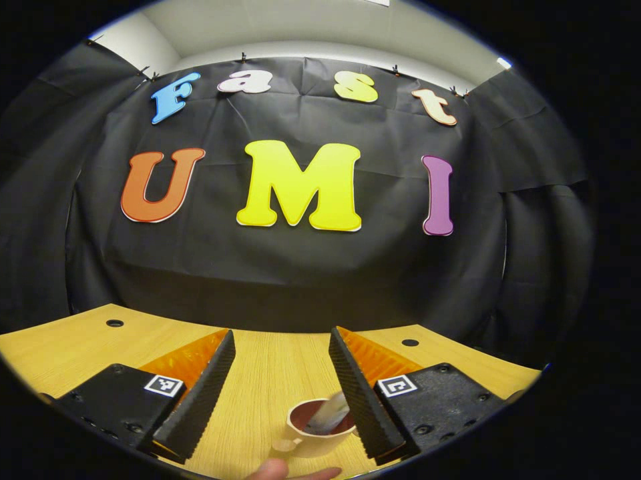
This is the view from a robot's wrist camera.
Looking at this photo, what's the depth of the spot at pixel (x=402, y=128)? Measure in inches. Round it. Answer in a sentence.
In this image, the depth of the spot at pixel (x=402, y=128) is roughly 25 inches.

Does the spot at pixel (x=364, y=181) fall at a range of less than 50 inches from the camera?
yes

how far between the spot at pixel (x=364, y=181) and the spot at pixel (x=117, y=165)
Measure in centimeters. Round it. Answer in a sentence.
The 3D distance between the spot at pixel (x=364, y=181) and the spot at pixel (x=117, y=165) comes to 81 centimeters.

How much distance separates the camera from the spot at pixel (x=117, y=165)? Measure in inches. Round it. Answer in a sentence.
Seen from the camera, the spot at pixel (x=117, y=165) lies at a depth of 16 inches.

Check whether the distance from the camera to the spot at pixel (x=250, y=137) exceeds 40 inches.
no

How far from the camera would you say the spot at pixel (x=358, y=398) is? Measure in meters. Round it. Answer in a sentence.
From the viewpoint of this photo, the spot at pixel (x=358, y=398) is 0.06 meters away.

